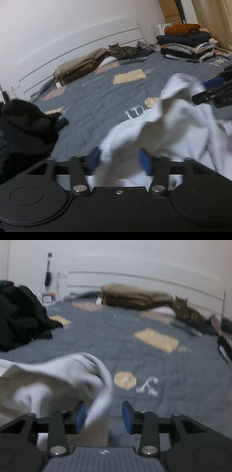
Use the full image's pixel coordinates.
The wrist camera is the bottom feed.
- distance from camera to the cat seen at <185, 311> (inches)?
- Maybe 49.1 inches.
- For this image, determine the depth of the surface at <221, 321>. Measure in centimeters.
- 67.9 centimeters, roughly.
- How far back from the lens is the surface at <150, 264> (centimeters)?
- Roughly 137.1 centimeters from the viewpoint.
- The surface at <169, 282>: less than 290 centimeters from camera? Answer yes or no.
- yes
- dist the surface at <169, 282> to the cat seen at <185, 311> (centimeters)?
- ~39.5 centimeters
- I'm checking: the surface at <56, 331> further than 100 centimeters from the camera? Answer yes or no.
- no
